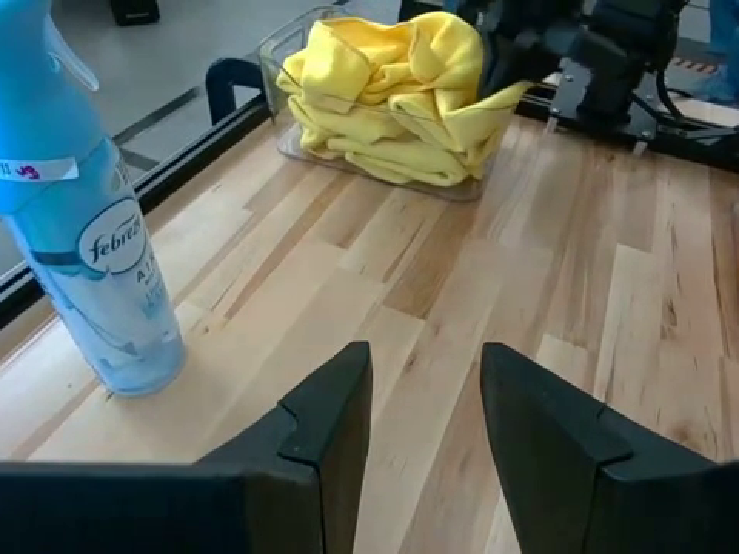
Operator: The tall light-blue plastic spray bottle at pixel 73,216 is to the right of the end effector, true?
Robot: no
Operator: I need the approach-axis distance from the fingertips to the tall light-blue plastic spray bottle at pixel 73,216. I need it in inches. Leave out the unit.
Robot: 4.9
